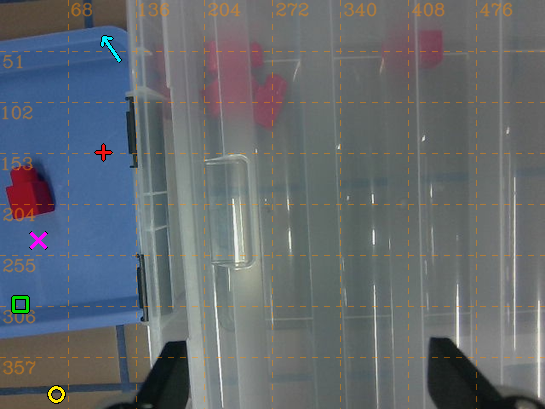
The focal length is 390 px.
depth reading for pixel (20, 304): 0.484 metres
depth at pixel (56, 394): 0.495 metres
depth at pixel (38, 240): 0.476 metres
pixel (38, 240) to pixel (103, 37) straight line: 0.251 metres
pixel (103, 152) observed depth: 0.464 metres
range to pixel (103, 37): 0.424 metres
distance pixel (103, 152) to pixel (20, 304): 0.215 metres
